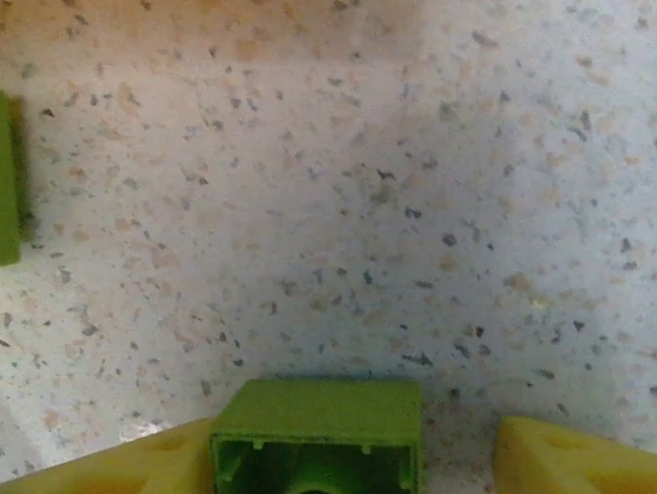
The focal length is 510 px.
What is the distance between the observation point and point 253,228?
3.71 inches

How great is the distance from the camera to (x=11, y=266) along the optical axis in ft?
0.343

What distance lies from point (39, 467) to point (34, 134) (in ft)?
0.230

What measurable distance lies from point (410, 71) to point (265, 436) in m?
0.063

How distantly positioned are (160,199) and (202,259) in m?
0.014

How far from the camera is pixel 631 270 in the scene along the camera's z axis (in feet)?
0.272

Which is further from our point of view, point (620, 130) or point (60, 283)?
point (60, 283)

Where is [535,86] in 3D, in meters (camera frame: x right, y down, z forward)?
(0.034, -0.026, 0.082)

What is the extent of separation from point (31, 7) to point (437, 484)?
0.116m

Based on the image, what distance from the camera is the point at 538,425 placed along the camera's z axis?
0.081 m

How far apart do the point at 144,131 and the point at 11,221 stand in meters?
0.030

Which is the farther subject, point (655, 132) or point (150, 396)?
point (150, 396)

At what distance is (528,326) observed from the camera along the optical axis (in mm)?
87

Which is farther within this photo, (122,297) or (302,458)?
(122,297)

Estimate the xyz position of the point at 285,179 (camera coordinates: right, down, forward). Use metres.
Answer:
(-0.008, -0.012, 0.092)

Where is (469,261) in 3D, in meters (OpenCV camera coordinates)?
(0.025, 0.003, 0.088)

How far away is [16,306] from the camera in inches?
4.17

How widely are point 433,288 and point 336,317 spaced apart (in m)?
0.019

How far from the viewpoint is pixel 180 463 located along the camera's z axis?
7.2 cm

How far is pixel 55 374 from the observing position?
0.107m

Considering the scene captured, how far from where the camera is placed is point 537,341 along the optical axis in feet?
0.287
